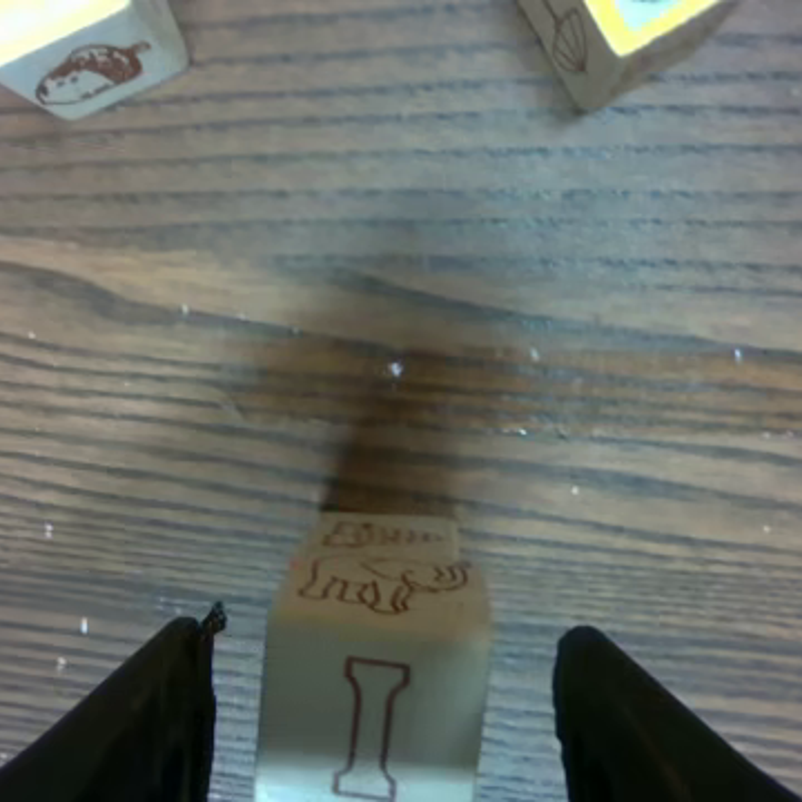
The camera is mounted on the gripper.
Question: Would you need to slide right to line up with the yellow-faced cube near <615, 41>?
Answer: yes

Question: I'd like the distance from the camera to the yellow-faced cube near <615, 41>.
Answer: approx. 11.6 cm

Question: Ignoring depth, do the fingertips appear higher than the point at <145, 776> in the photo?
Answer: yes

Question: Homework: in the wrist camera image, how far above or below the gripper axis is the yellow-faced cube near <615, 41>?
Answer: up 7.5 cm

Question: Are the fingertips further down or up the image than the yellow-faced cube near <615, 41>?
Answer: down

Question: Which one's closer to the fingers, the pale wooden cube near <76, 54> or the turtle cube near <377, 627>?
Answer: the turtle cube

